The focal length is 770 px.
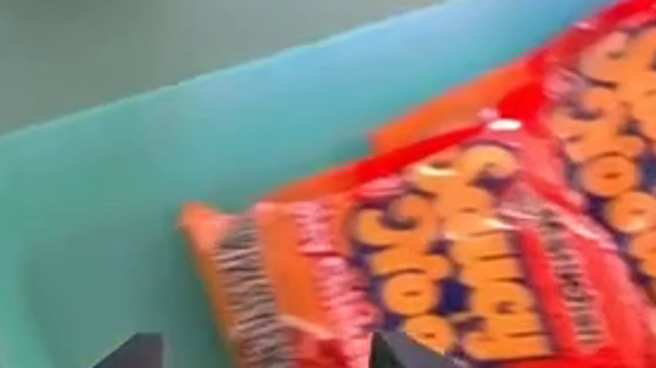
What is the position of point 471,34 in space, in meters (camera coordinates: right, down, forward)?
(0.047, -0.049, 0.273)

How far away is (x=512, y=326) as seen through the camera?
22.8cm

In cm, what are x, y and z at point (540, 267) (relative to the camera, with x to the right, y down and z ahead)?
(5.9, 2.4, 22.7)

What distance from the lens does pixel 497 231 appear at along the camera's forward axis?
22.9 centimetres

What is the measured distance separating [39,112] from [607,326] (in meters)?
0.196

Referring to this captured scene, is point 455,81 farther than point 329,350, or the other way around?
point 455,81

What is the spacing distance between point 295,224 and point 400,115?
68mm

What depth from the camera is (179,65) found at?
0.292 meters

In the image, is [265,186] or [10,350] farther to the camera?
[265,186]

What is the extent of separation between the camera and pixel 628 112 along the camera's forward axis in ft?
0.822

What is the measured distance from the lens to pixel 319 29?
0.317m

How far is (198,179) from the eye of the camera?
27.3 centimetres

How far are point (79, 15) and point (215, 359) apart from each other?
0.456 feet

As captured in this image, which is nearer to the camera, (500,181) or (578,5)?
(500,181)

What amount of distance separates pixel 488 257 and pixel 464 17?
0.276 ft

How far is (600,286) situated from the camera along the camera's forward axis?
226mm

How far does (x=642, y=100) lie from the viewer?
0.824ft

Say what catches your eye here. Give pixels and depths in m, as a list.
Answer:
- teal bin (72, 226): 0.258 m
